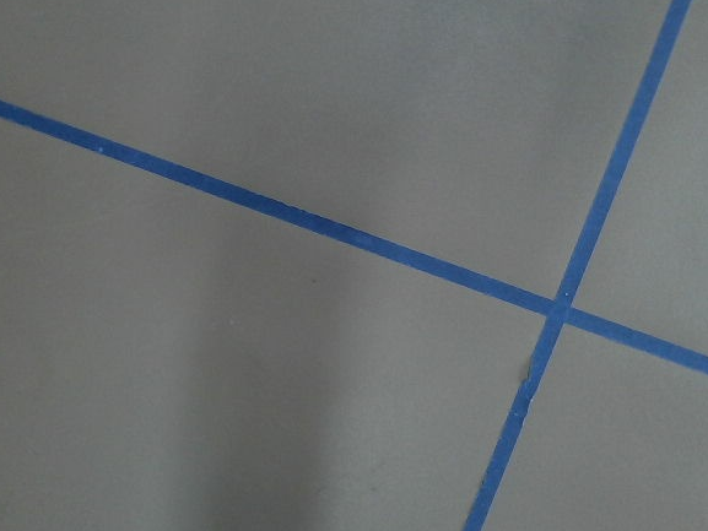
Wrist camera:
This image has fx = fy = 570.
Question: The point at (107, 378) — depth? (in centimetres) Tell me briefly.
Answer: It's about 35.0cm away.

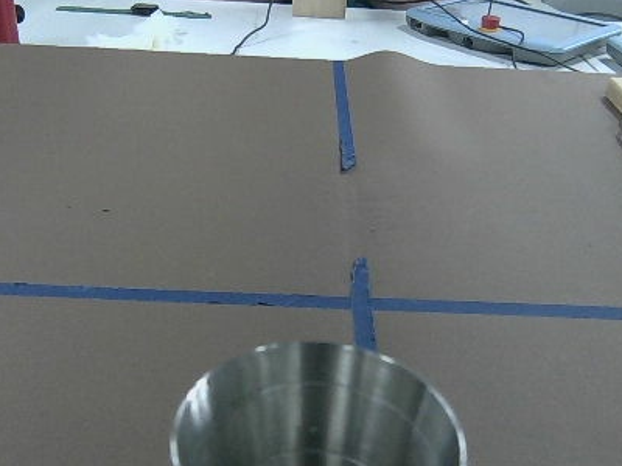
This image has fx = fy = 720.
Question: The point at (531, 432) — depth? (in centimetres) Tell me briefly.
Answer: It's about 28.4cm away.

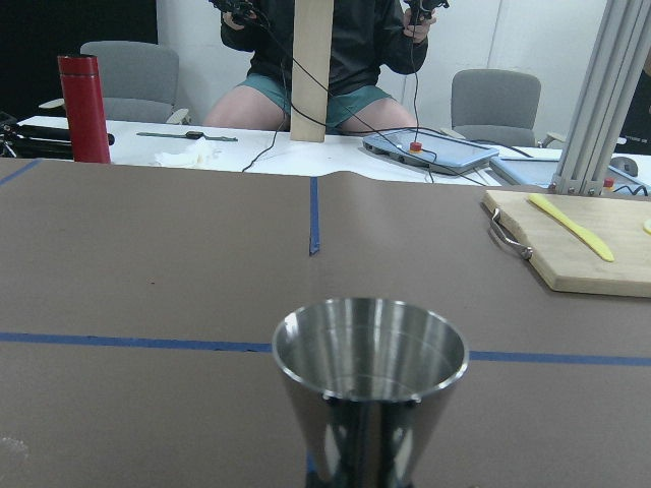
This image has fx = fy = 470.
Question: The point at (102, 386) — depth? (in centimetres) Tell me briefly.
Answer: It's about 30.9cm away.

